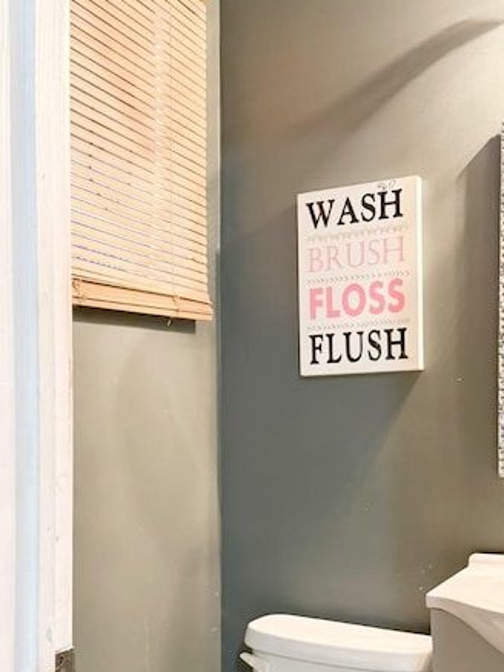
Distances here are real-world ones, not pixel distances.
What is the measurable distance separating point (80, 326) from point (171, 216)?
0.42 metres

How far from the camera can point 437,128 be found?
2066 millimetres

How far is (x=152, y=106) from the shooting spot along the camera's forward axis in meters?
2.00

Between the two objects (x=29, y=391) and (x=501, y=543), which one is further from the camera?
(x=501, y=543)

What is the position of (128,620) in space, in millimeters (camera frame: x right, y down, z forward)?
(-254, 584, 1831)

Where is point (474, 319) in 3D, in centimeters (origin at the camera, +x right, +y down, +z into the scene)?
(47, -3, 199)

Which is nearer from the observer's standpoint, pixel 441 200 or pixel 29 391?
pixel 29 391

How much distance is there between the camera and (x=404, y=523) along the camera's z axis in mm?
2013

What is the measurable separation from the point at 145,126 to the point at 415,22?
651 millimetres

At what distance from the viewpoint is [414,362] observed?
202cm

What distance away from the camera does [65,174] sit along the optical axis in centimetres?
90

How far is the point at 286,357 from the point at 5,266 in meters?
1.40

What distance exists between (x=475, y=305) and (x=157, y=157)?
75 centimetres

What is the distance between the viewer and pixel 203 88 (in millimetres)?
2225

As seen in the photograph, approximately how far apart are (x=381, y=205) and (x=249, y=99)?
45 centimetres

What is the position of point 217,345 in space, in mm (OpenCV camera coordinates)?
(-85, 25, 2250)

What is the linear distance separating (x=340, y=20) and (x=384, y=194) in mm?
432

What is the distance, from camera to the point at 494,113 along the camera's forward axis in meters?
2.02

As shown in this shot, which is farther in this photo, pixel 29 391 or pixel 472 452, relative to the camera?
pixel 472 452

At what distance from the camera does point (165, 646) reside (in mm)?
1953

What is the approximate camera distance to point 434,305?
80.3 inches
